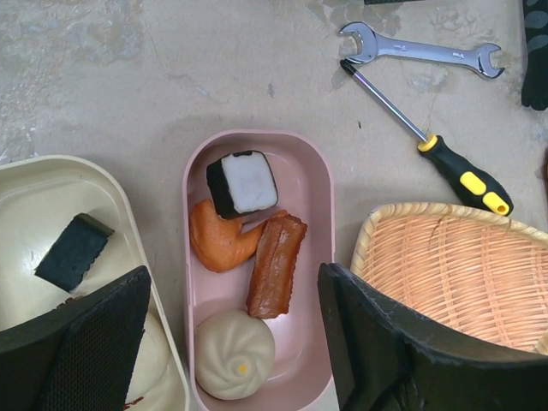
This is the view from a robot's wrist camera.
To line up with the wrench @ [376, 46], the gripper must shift right.
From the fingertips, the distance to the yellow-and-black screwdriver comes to 257 mm.
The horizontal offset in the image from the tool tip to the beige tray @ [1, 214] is 155 mm left.
